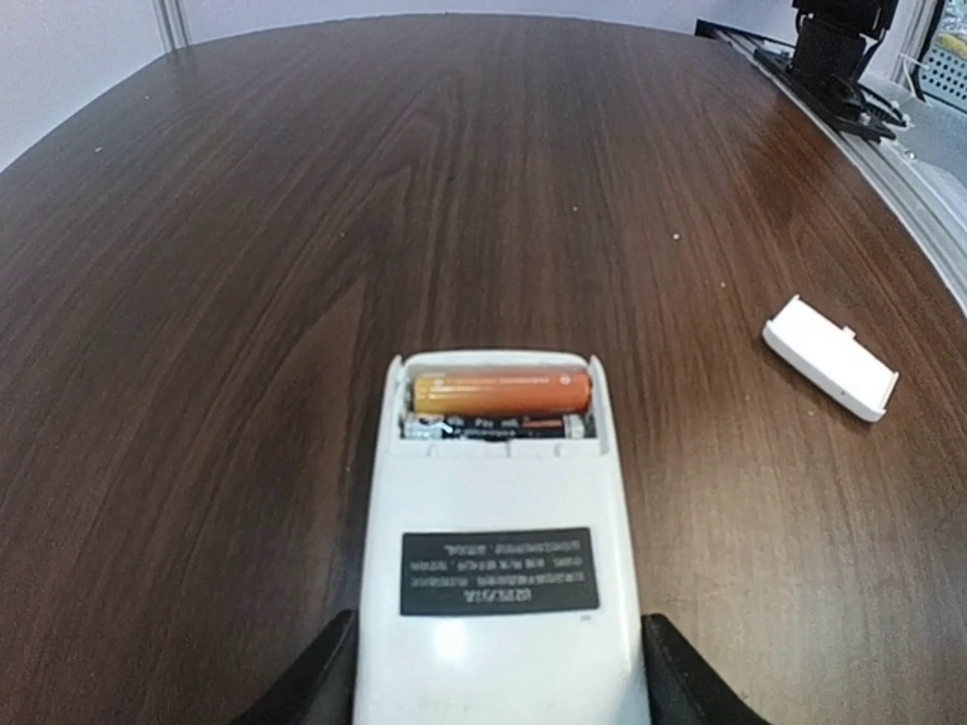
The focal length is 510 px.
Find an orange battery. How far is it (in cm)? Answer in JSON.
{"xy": [535, 391], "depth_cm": 12.0}
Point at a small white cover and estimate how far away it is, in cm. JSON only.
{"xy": [824, 351], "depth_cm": 14.8}
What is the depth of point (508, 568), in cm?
8.9
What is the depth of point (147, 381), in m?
0.140
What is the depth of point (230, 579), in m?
0.103
